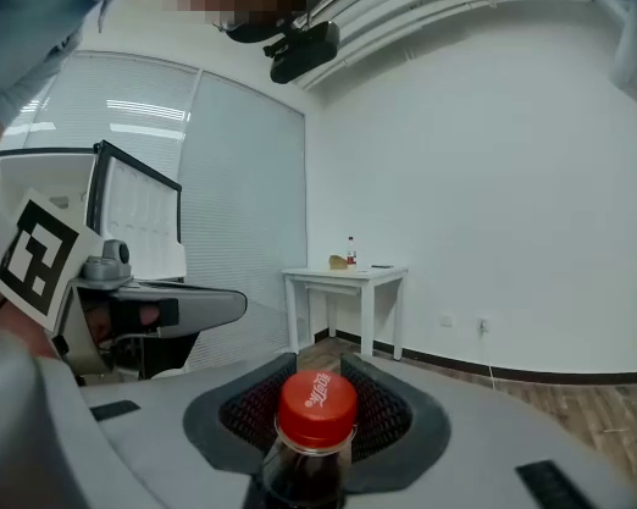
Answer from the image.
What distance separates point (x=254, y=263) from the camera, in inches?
53.8 in

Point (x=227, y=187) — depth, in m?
1.211 m

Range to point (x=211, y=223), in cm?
114.4 cm

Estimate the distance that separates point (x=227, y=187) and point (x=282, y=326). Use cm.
120.3 cm

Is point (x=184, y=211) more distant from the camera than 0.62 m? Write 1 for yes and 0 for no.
1

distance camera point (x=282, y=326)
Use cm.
152.5 cm

